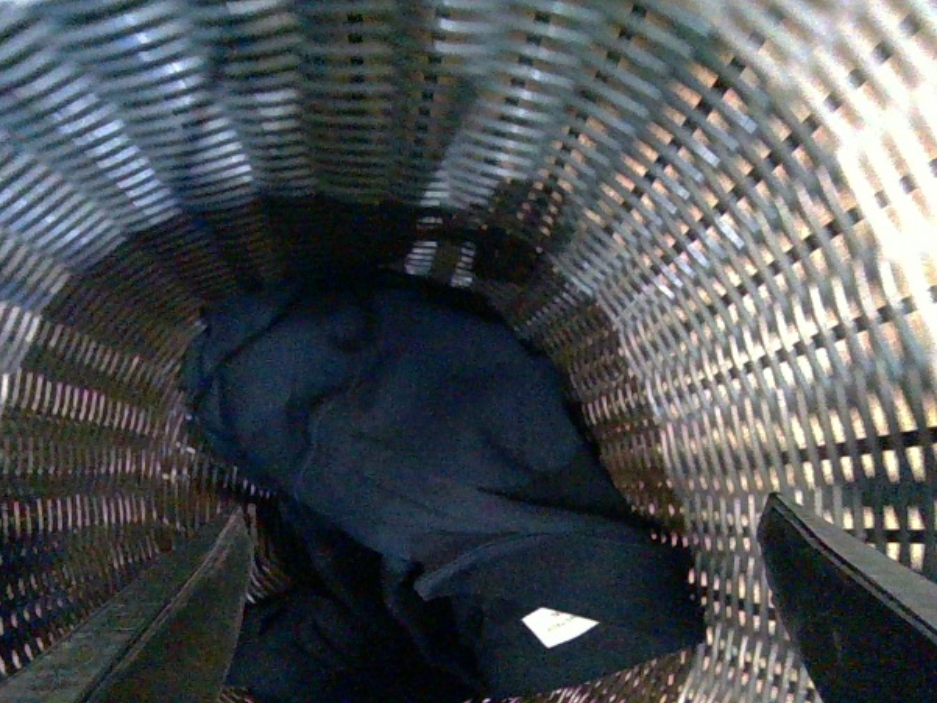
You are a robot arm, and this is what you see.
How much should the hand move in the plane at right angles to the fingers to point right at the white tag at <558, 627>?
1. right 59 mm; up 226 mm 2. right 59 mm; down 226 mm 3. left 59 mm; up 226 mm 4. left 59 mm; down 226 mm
2
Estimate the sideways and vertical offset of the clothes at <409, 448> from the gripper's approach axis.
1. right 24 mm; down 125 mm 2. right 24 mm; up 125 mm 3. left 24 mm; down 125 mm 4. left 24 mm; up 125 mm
3
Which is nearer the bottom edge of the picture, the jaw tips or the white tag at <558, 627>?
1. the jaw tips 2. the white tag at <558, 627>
2
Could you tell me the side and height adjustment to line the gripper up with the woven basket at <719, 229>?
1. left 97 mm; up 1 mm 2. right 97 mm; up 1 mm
2
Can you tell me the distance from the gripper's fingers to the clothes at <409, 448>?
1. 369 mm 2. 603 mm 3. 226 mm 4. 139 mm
3
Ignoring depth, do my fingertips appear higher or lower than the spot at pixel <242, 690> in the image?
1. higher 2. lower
1
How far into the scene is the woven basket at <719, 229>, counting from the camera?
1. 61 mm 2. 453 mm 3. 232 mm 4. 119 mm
3
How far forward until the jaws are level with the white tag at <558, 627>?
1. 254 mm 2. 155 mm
2
